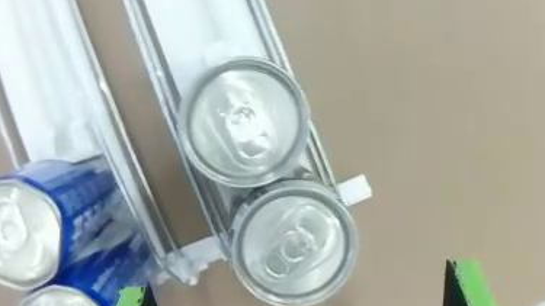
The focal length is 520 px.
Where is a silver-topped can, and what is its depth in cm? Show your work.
Position in the image: (295, 237)
Opposite edges: (231, 242), (358, 242)
Apparent span = 358 - 231 = 127 px
Physical span ≈ 5.4 cm
Depth = focal length × physical span / apparent span = 520 × 5.4 / 127 = 22.1 cm
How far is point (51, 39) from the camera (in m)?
0.34
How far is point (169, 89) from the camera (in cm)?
34.8
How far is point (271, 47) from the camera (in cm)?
35.3
